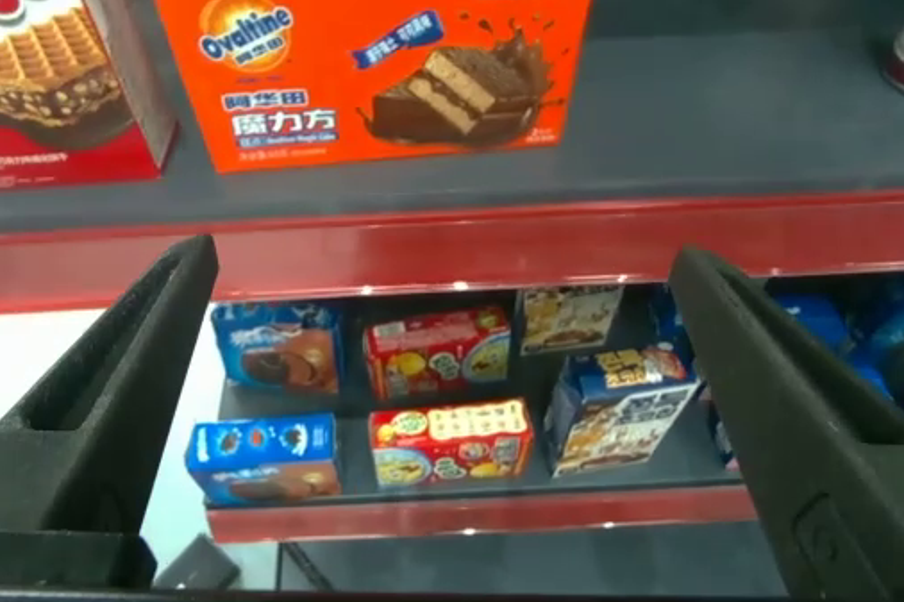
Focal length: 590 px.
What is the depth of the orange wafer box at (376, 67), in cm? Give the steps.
Physical size ≈ 17.1 cm
Edges: (179, 67), (574, 67)
Size in the image = 574 − 179 = 395 px
Distance = focal length × physical size / size in the image = 590 × 17.1 / 395 = 25.5 cm
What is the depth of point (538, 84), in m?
0.27
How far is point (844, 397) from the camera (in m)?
0.09
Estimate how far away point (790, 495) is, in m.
0.09
